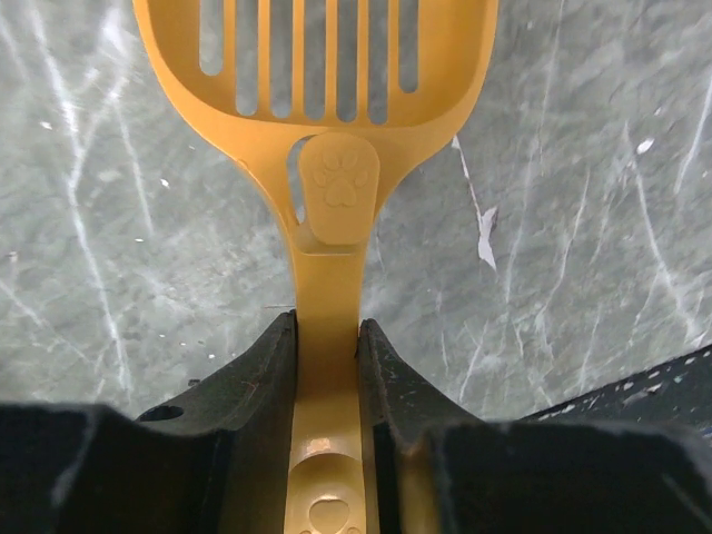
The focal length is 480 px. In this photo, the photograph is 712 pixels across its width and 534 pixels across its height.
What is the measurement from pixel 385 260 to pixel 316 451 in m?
0.115

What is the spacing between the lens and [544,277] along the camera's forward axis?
0.249 meters

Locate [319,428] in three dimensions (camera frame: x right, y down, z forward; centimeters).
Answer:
(-1.0, 4.6, 13.6)

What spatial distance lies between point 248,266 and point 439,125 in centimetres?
12.4

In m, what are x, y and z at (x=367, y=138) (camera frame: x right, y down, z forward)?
(0.003, -0.034, 0.127)

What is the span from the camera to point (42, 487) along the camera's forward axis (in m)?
0.032

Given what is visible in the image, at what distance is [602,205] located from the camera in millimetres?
236

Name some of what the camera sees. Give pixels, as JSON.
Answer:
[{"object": "orange slotted scoop", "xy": [326, 78]}]

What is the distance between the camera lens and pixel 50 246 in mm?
212

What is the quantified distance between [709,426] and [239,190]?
12.69 inches

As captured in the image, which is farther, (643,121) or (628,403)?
(628,403)

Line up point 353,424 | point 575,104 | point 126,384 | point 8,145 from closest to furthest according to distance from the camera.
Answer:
point 353,424 → point 8,145 → point 575,104 → point 126,384

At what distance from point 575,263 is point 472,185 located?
7.3 cm

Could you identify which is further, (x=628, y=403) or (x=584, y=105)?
(x=628, y=403)

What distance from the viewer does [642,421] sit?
0.974ft

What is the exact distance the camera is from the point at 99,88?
189 mm

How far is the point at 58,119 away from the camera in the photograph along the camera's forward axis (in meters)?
0.192

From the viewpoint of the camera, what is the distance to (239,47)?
18.6 centimetres
